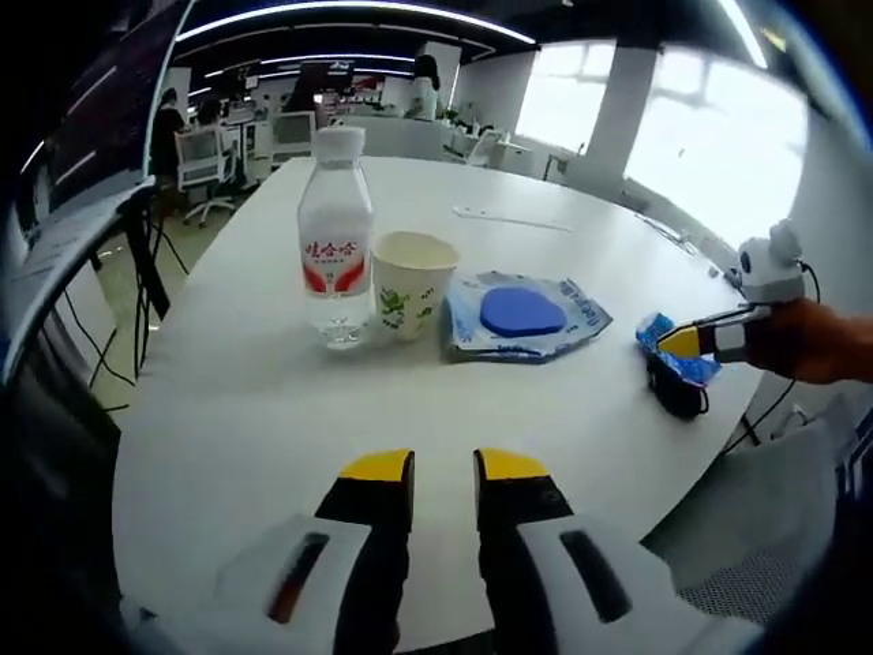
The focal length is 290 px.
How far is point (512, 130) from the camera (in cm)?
391.4
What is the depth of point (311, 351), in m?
0.233
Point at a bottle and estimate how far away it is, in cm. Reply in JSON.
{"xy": [334, 212], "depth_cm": 16.2}
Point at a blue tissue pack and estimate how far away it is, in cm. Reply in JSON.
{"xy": [652, 326], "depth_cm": 32.2}
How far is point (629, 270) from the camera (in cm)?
54.3
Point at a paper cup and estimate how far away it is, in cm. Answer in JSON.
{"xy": [398, 269], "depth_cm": 20.9}
